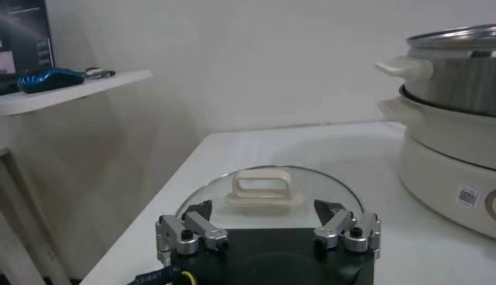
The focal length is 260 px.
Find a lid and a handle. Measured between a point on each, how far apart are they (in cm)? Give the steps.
Lid: at (262, 197), depth ≈ 37.3 cm
Handle: at (407, 67), depth ≈ 30.1 cm
Difference in the image plane ≈ 23.9 cm
Depth difference = 37.3 - 30.1 = 7.2 cm
Straight-line distance = √(difference in the image plane² + depth difference²) = √(23.9² + 7.2²) = 25.0 cm
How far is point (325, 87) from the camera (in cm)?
67.2
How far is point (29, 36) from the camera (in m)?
0.653
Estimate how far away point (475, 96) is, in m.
0.253
